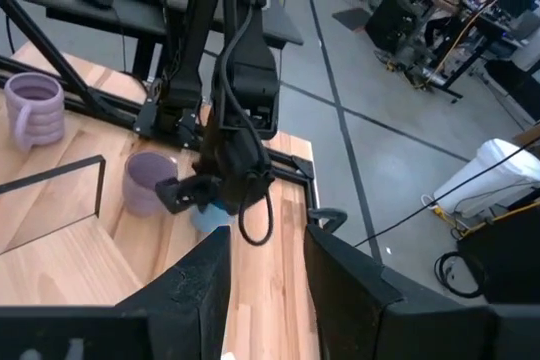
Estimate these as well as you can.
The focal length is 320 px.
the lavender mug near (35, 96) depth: 566 mm
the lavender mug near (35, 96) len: 124 mm
